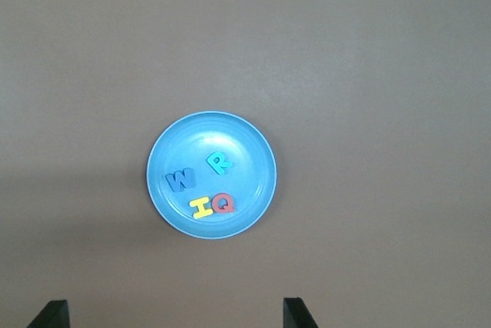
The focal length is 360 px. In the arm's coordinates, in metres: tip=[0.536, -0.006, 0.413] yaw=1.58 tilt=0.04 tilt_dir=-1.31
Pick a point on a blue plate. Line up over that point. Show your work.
Blue plate: pixel (212, 164)
Where the gripper would land: (202, 176)
Error right in the picture ~ 0.017 m
Error up in the picture ~ 0.019 m
Picture right, in the arm's axes = (cos(yaw), sin(yaw)) = (cos(1.58), sin(1.58)) = (-0.009, 1.000)
Picture up, in the arm's axes = (-sin(yaw), cos(yaw)) = (-1.000, -0.009)
Move = error right * picture right + error up * picture up = 0.017 * (-0.009, 1.000) + 0.019 * (-1.000, -0.009) = (-0.019, 0.017) m
New position = tip + move = (0.536, -0.006) + (-0.019, 0.017) = (0.517, 0.011) m
Distance to move = sqrt((-0.019)**2 + 0.017**2) = 0.025 m
Already lined up (within 0.02 m)? 0.025 >= 0.02, so no
